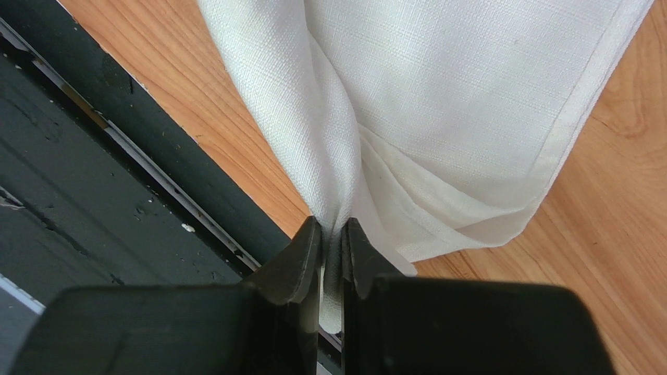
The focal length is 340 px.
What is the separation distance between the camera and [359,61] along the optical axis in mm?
151

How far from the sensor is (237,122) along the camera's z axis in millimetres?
166

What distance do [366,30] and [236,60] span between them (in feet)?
0.19

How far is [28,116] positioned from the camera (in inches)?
6.75

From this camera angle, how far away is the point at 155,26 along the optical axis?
0.15 meters

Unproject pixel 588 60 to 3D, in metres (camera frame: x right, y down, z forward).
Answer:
(0.112, -0.055, 0.144)

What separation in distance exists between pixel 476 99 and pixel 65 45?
8.31 inches

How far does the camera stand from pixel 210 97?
0.16m

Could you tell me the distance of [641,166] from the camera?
159 millimetres

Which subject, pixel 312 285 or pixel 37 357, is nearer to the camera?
pixel 37 357

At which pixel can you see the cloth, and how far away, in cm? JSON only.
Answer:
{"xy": [454, 101], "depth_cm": 15.3}

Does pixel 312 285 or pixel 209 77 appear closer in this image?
pixel 312 285

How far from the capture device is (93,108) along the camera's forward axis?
7.35 inches

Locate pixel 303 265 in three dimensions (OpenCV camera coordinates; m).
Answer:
(-0.007, 0.021, 0.089)

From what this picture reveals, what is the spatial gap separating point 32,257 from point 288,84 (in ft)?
0.64

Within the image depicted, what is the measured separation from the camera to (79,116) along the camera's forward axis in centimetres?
17.4

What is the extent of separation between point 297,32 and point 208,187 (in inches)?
4.32

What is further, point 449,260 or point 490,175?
point 449,260
